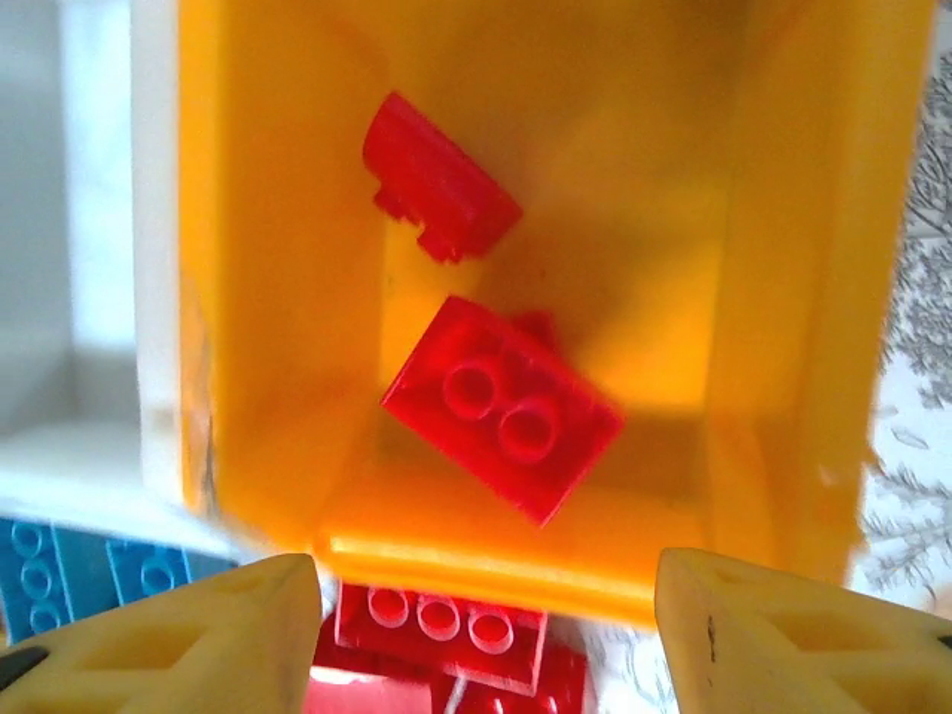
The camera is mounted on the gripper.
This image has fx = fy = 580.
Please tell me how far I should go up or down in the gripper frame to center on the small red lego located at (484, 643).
7.4cm down

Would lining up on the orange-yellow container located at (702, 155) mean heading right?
Yes

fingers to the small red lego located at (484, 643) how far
8.7cm

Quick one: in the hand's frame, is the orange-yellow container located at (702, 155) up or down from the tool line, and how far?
5.5cm up

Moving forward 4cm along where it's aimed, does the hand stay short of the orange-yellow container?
Yes

